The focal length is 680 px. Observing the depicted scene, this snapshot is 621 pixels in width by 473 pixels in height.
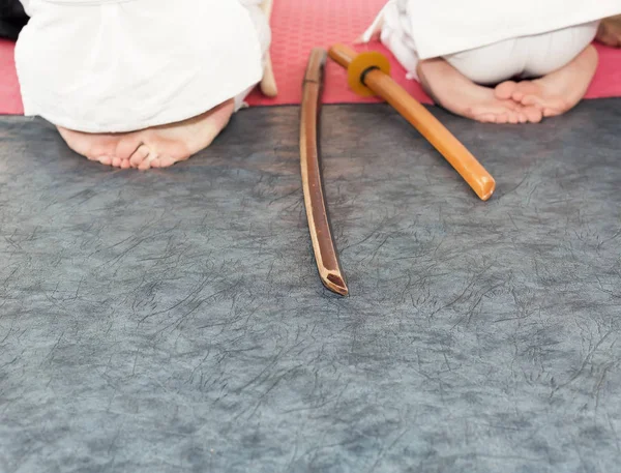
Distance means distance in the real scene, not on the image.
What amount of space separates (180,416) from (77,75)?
750 mm

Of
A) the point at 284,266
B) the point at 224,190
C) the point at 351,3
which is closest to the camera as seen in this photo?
the point at 284,266

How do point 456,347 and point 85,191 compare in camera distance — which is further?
point 85,191

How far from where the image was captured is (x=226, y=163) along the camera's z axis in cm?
133

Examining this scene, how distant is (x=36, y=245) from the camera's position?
1.10 metres

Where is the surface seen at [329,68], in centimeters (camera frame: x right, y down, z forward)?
(5, -43, 174)

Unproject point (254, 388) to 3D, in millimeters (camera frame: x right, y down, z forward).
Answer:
(-69, 187, 833)

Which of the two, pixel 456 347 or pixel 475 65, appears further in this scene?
pixel 475 65

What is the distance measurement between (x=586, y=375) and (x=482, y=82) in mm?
827

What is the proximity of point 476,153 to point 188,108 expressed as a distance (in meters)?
0.57

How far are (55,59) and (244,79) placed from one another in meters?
0.35

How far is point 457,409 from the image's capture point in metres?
0.80

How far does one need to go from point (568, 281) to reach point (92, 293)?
2.29 feet

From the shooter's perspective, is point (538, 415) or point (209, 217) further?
point (209, 217)

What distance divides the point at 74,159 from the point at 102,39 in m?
0.26

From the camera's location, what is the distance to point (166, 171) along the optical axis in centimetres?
131

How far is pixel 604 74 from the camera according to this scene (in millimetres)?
1618

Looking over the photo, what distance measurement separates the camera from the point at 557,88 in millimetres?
1465

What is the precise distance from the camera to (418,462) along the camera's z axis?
0.74 m

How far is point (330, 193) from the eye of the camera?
1231mm

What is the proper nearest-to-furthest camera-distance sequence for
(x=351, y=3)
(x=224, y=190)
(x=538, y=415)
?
1. (x=538, y=415)
2. (x=224, y=190)
3. (x=351, y=3)

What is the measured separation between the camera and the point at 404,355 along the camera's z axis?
875 mm

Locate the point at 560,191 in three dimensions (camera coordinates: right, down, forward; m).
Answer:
(0.44, -0.08, 1.20)
